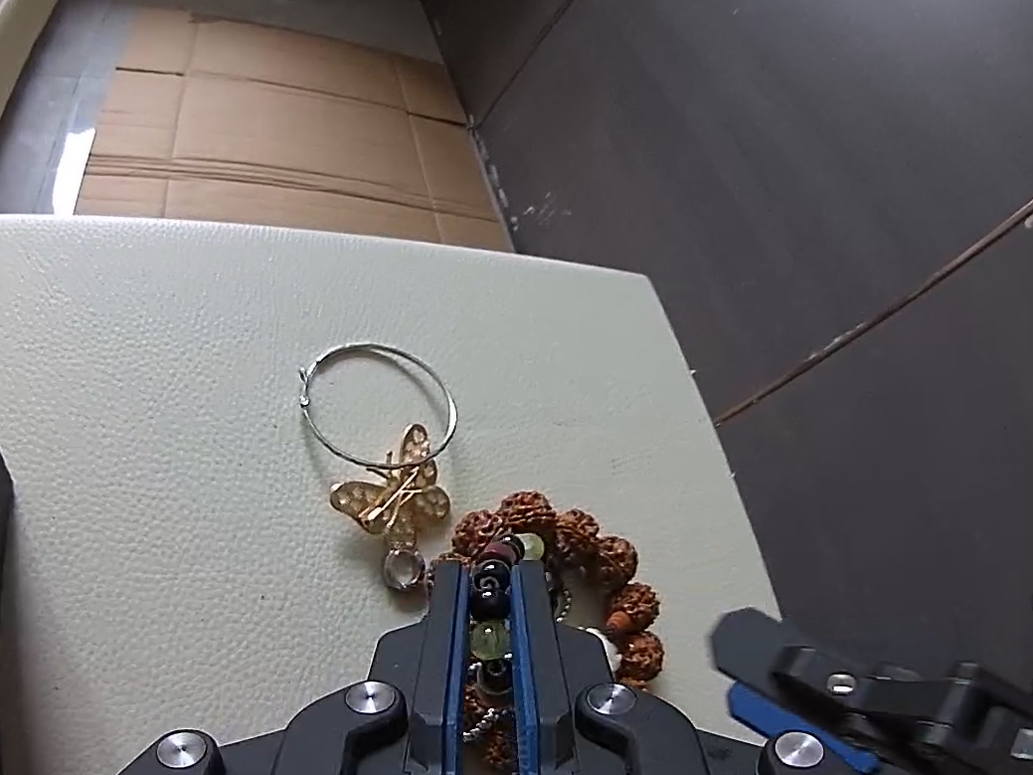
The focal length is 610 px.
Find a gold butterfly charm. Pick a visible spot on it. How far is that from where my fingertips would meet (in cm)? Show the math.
Where the fingertips would meet: pixel (484, 580), depth ≈ 13.1 cm
Gold butterfly charm: pixel (406, 502), depth ≈ 18.1 cm
Forward = object depth - fingertip depth = 18.1 - 13.1 = 5.0 cm
Right of the fingertips ≈ -2.3 cm
Down from the fingertips ≈ -1.0 cm
Straight-line distance = √(forward² + right² + down²) = √(5.0² + (-2.3)² + (-1.0)²) = 5.6 cm
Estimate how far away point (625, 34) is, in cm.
75.0
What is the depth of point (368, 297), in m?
0.21
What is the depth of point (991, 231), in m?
0.39
